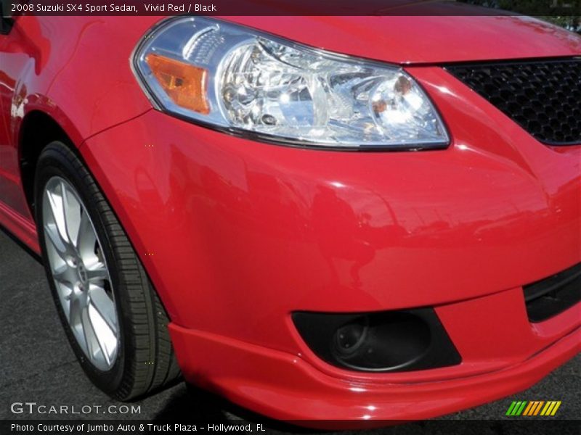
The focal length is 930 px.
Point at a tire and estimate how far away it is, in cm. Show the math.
Position in the image: (99, 283)
Edges: (45, 148), (143, 394)
Size in the image = √((143 - 45)² + (394 - 148)²) = 265 px
Actual size ≈ 56.5 cm
Distance = focal length · actual size / size in the image = 930 · 56.5 / 265 = 198.3 cm
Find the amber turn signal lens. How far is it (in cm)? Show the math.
Position in the image: (181, 82)
Edges: (147, 54), (209, 107)
Size in the image = √((209 - 147)² + (107 - 54)²) = 82 px
Actual size ≈ 14.8 cm
Distance = focal length · actual size / size in the image = 930 · 14.8 / 82 = 167.9 cm
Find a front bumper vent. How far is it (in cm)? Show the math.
Position in the image: (378, 340)
Edges: (298, 331), (454, 346)
Size in the image = √((454 - 298)² + (346 - 331)²) = 157 px
Actual size ≈ 28.5 cm
Distance = focal length · actual size / size in the image = 930 · 28.5 / 157 = 168.8 cm
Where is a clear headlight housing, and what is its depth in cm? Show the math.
Position in the image: (282, 88)
Edges: (136, 56), (445, 130)
Size in the image = √((445 - 136)² + (130 - 56)²) = 318 px
Actual size ≈ 57.7 cm
Distance = focal length · actual size / size in the image = 930 · 57.7 / 318 = 168.7 cm
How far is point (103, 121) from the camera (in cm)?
176.3
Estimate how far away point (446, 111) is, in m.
1.682
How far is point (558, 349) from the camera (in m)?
1.799
